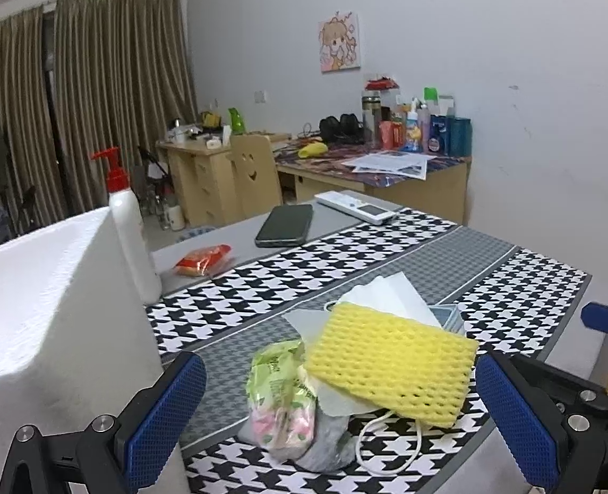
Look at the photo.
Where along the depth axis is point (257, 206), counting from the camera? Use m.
1.35 meters
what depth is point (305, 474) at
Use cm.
18 centimeters
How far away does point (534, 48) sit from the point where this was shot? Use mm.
723 millimeters
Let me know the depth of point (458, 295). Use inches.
13 inches
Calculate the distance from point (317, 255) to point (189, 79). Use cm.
373 centimeters
